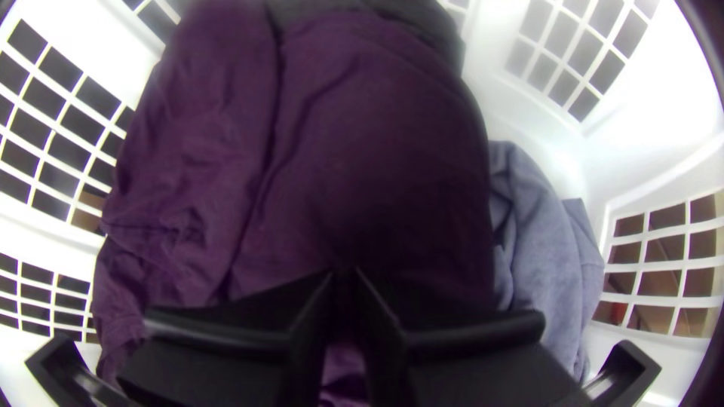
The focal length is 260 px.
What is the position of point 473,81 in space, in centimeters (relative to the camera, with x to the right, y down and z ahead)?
(10.8, -10.6, 17.7)

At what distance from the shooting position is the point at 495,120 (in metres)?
0.190

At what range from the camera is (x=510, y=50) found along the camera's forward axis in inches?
5.30

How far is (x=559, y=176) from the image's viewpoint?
17.7 centimetres

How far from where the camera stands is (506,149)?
0.164 metres

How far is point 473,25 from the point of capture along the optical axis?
13.7 centimetres

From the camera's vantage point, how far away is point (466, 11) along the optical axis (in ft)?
0.430

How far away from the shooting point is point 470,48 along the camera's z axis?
0.156 metres

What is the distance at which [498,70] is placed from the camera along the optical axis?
0.513 feet

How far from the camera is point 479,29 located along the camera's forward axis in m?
0.138
